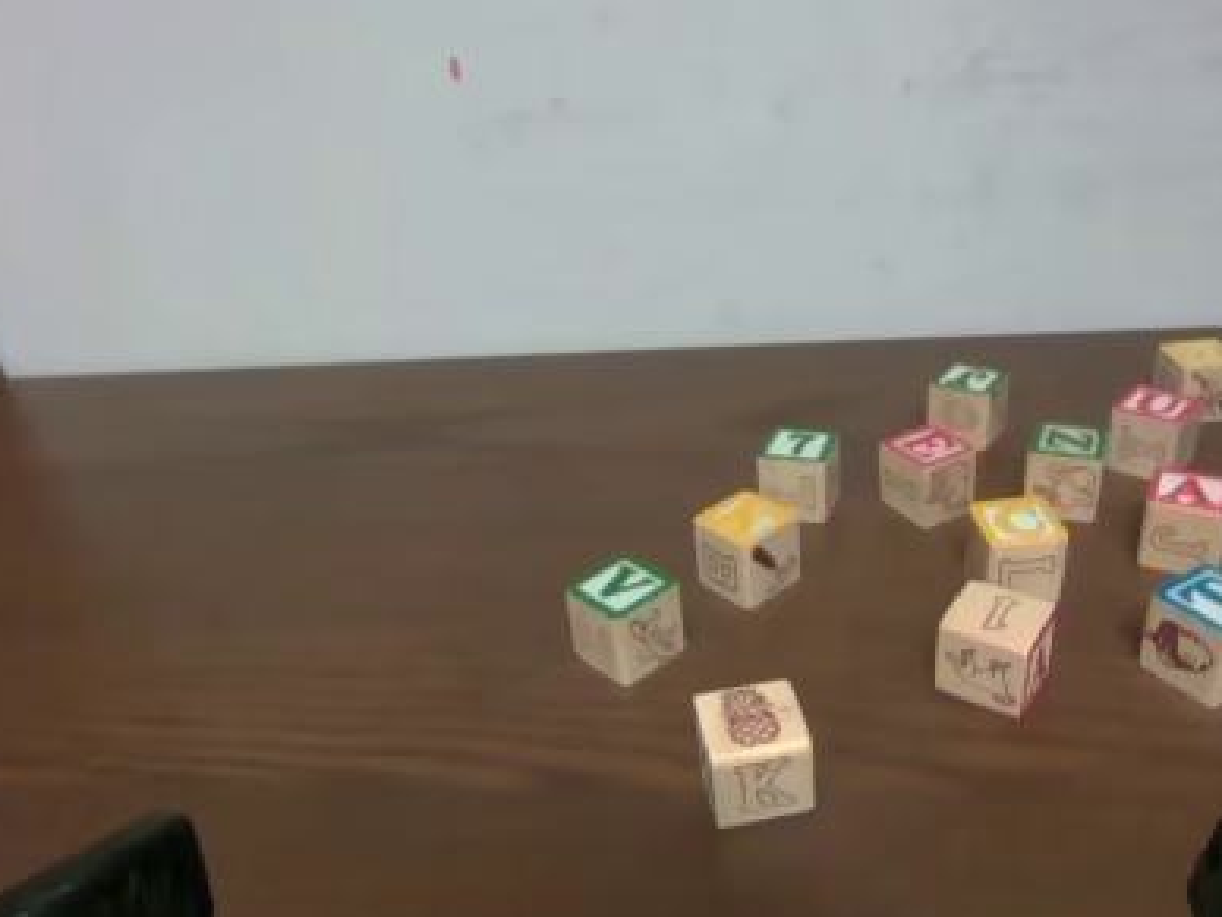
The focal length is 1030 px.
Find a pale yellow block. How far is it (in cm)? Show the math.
Pixel: (1015, 559)
Opposite edges: (971, 542), (1066, 550)
Size in pixels = sqrt((1066 - 971)^2 + (550 - 542)^2) = 95 px
True size ≈ 3.3 cm
Distance from the camera = focal length * true size / size in pixels = 1030 * 3.3 / 95 = 35.8 cm
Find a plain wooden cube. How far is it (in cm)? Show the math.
Pixel: (757, 754)
Opposite edges: (744, 689), (767, 816)
Size in pixels = sqrt((767 - 744)^2 + (816 - 689)^2) = 129 px
True size ≈ 3.8 cm
Distance from the camera = focal length * true size / size in pixels = 1030 * 3.8 / 129 = 30.3 cm
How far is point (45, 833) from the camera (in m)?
0.328
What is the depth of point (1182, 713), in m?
0.330
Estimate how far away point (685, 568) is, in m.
0.423
